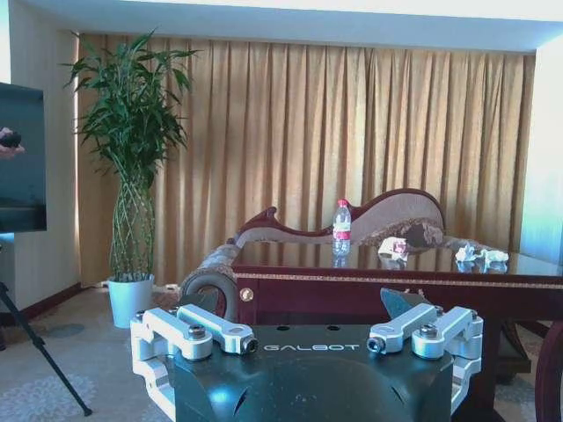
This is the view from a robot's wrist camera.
What depth would a depth sensor at the camera report for the spot at [49, 215] (m)? Number only.
2.78
Tell me the distance from the viewpoint to the spot at [547, 283]. Use m. Number only.
1.11
Checking: how far is the spot at [11, 195] from my camera right now (m)? Number only.
2.21
